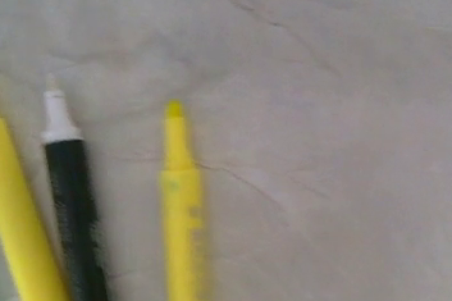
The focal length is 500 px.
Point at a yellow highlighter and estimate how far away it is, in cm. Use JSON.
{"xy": [28, 254], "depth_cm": 18.3}
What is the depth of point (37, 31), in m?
0.20
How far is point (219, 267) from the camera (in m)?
0.19
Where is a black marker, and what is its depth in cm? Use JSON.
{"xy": [77, 218], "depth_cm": 18.4}
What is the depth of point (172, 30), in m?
0.20
